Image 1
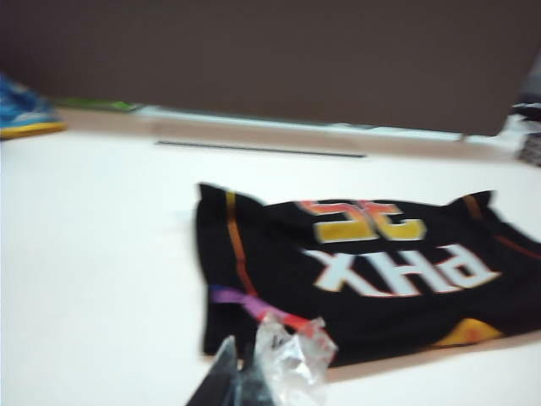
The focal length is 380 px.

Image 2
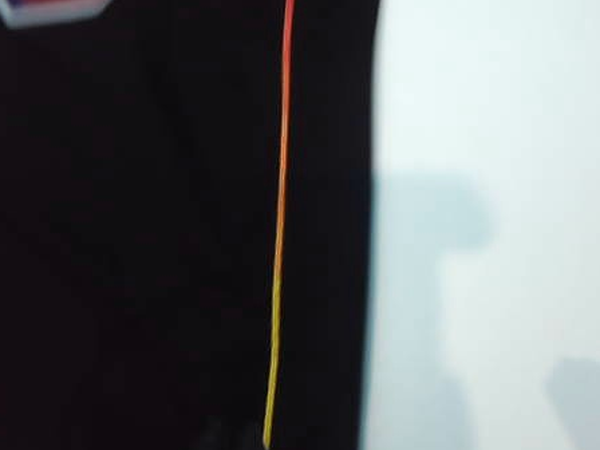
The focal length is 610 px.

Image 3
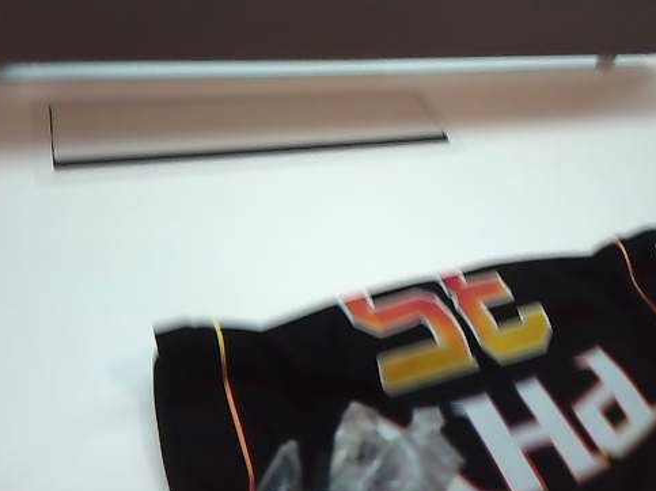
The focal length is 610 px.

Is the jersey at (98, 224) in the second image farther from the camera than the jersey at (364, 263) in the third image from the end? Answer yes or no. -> no
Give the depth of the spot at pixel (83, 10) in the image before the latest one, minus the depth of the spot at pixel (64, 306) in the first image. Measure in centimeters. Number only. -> -4.1
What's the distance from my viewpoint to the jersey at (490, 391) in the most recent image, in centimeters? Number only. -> 41.7
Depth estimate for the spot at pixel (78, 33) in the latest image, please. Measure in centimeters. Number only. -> 56.1
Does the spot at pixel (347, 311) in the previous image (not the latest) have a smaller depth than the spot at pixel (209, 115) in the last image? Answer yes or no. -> yes
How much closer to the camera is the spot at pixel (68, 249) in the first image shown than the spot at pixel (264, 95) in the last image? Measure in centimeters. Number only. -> 27.3
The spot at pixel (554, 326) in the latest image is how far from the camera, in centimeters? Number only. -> 46.4
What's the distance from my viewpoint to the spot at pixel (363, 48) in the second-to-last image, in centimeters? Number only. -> 20.6
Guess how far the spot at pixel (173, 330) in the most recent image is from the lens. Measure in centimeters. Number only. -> 36.9
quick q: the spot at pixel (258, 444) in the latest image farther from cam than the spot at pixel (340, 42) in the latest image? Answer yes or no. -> no
